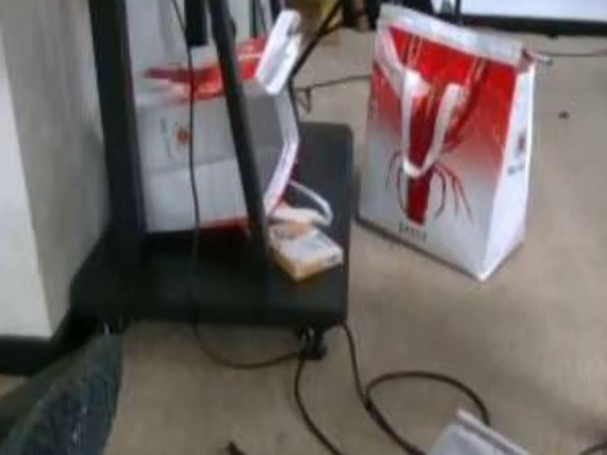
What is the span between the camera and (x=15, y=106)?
0.86m

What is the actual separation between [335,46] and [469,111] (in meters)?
1.41

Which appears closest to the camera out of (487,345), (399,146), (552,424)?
(552,424)

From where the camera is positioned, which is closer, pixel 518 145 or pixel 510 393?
pixel 510 393

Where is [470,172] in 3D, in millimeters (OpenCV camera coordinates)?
(303, -72, 1183)

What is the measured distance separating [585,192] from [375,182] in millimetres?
578

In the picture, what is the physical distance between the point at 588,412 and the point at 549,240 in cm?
47.6

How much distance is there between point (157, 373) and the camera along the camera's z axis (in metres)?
0.98

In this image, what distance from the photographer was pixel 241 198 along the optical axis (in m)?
1.05

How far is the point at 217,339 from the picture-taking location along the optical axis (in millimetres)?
1052

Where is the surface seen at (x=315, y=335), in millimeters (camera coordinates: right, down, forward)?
(20, 129, 1033)

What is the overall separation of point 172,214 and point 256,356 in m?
0.22

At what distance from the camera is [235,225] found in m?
1.08

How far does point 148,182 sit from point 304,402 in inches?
14.28

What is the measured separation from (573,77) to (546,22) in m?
0.53

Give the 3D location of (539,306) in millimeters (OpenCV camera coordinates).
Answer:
(426, 107, 1154)

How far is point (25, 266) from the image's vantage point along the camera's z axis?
92.7 centimetres

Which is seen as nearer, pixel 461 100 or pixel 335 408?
pixel 335 408

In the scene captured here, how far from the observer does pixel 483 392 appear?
0.97 metres

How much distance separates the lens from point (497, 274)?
1244mm

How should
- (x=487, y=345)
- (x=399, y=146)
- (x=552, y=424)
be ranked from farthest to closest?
(x=399, y=146) → (x=487, y=345) → (x=552, y=424)

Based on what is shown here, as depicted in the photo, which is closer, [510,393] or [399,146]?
[510,393]

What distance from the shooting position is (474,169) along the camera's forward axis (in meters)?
1.18
